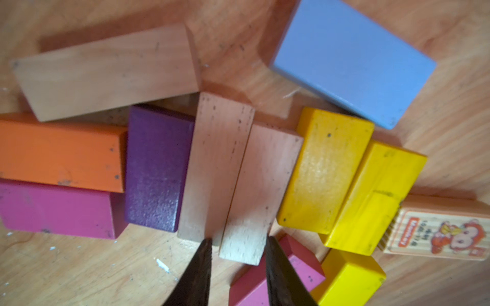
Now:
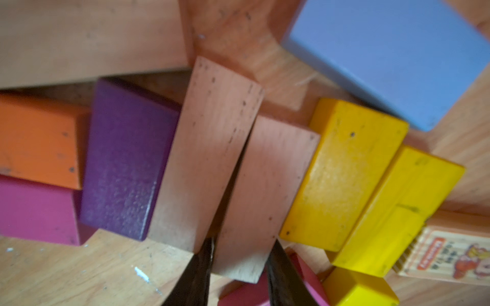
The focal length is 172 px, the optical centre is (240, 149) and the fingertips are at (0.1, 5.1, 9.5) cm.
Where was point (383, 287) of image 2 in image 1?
[370, 264]
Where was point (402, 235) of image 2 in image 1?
[381, 217]
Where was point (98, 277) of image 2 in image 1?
[125, 269]
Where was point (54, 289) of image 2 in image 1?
[88, 282]
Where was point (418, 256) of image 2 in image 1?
[398, 235]
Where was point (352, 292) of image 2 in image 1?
[343, 270]
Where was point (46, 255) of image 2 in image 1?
[82, 252]
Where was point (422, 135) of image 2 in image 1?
[392, 132]
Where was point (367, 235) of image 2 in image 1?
[351, 218]
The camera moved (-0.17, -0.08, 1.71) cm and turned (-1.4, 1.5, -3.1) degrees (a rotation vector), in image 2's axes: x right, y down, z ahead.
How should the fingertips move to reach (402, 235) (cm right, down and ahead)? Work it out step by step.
Match in image 1: (381, 217)
Lens distortion: small
Without the rotation = (381, 217) rotated by (1.4, -1.5, 3.1) degrees = (369, 218)
Disparity in x = 369 - 402 = -33 px
Pixels from centre = 369 - 240 = 129 px
Depth = (focal length · move right - pixels from centre · move ahead) / disparity = (172 · (-0.17) - 129 · 1.71) / (-33) = (-29.24 - 220.59) / (-33) = -249.83 / (-33) = 7.6 cm
Right of the camera ≈ 7.2 cm
Down from the camera ≈ 3.6 cm
From the fingertips = (right, down, depth) - fingertips = (7.2, 3.6, 7.6) - (0.1, 5.1, 9.5) = (7.1, -1.5, -1.9) cm
Between the fingers? no
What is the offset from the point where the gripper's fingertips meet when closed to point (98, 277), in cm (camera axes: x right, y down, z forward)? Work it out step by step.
Match in image 1: (125, 269)
Lens distortion: small
Without the rotation = (125, 269) rotated by (1.4, -1.5, 3.1) degrees = (114, 259)
Disparity in y = 259 - 277 = -18 px
Pixels from centre = 259 - 149 = 110 px
Depth = (focal length · move down - pixels from centre · move ahead) / disparity = (172 · (-0.08) - 110 · 1.71) / (-18) = (-13.76 - 188.1) / (-18) = -201.86 / (-18) = 11.2 cm
Right of the camera ≈ -9.3 cm
Down from the camera ≈ 7.8 cm
From the fingertips = (right, down, depth) - fingertips = (-9.3, 7.8, 11.2) - (0.1, 5.1, 9.5) = (-9.4, 2.7, 1.7) cm
Between the fingers? no
